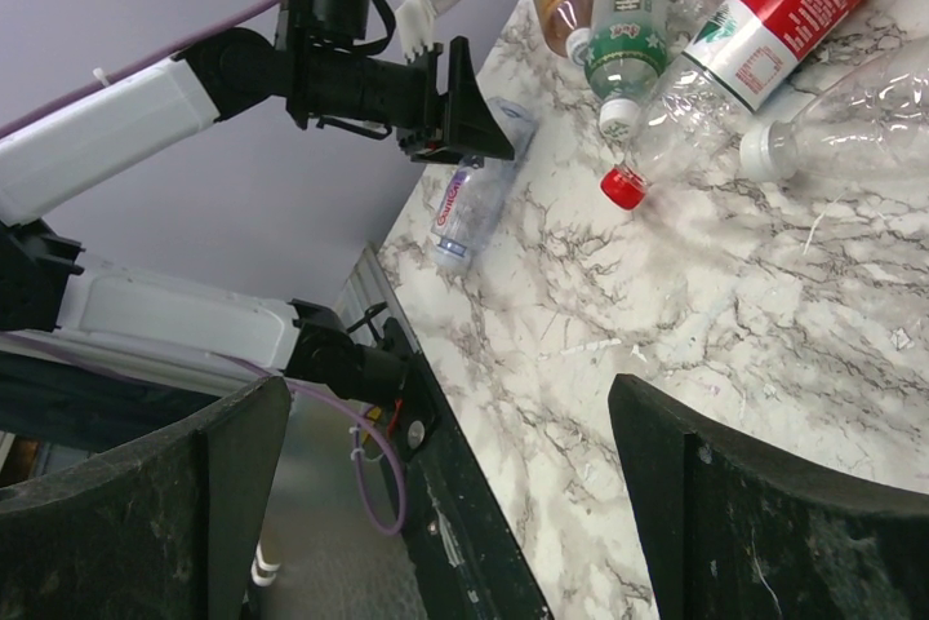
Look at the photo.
If a level laser beam moves downward across the image from its top, which of the red cap seen at [625, 186] or the bottle seen at [758, 38] does it cross first?
The bottle.
Scanning the photo bottom row first and moving up, which gets encountered earlier, the bottle seen at [758, 38] or the red cap seen at [625, 186]?
The red cap.
Which sideways direction, right or left, would bring the gripper nearer to the red cap seen at [625, 186] as the camera sees it?
Right.
